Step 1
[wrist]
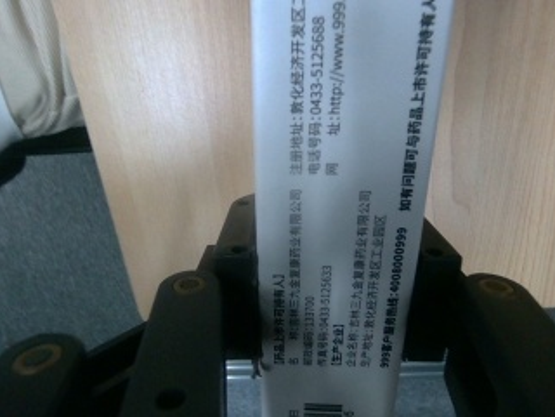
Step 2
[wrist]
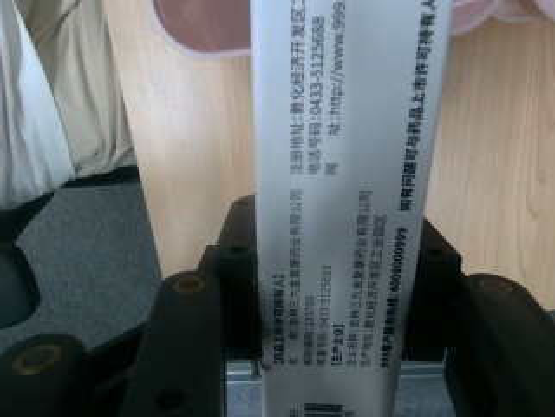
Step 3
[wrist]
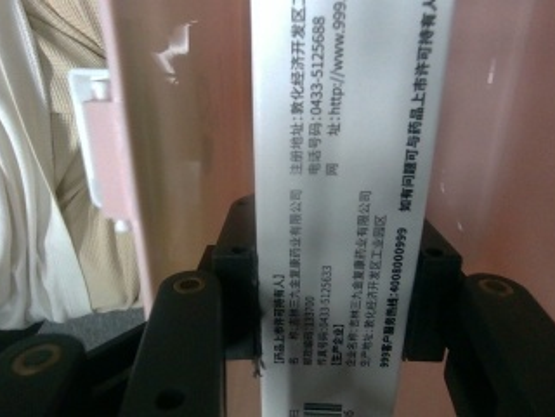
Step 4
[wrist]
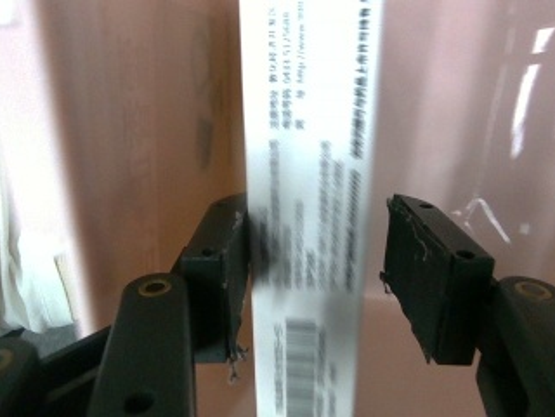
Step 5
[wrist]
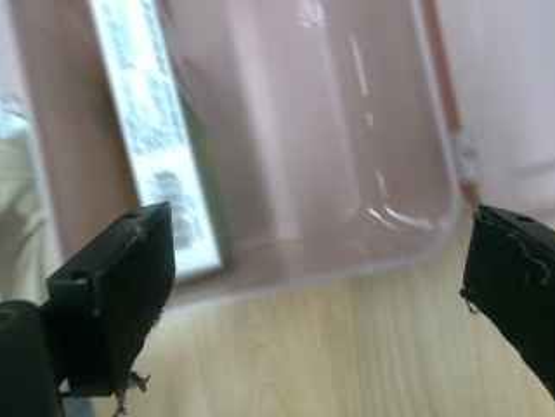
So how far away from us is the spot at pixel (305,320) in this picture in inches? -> 10.9 inches
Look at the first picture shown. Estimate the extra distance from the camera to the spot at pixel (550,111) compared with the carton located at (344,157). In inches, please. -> 7.0 inches
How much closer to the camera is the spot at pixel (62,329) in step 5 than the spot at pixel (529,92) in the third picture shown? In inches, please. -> 5.1 inches
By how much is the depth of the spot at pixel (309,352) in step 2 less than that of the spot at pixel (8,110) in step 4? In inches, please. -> 5.4 inches
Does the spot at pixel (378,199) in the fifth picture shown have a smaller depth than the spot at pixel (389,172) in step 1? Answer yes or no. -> No
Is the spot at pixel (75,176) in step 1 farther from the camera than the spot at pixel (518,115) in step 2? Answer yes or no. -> Yes
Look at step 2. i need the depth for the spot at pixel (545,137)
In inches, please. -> 12.5 inches
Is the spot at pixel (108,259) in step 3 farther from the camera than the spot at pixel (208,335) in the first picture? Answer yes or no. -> Yes
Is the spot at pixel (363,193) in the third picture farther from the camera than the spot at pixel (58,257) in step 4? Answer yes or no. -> No
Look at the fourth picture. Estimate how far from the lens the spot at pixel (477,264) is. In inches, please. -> 2.7 inches
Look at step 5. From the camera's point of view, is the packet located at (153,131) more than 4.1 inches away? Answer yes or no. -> Yes
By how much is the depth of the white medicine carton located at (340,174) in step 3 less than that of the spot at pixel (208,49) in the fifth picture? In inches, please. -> 8.1 inches
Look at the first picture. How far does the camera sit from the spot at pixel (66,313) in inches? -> 42.9 inches
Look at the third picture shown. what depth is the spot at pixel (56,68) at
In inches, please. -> 10.1 inches
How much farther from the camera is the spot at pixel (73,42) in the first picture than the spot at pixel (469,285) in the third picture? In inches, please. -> 6.2 inches
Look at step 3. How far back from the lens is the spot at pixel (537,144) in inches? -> 7.9 inches
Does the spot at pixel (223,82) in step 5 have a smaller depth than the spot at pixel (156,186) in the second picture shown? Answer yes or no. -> Yes
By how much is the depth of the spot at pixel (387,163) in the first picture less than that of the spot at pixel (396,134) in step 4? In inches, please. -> 4.2 inches
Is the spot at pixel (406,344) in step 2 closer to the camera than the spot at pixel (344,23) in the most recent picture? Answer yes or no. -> Yes
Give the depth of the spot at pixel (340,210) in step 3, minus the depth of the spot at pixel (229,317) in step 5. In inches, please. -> -8.2 inches
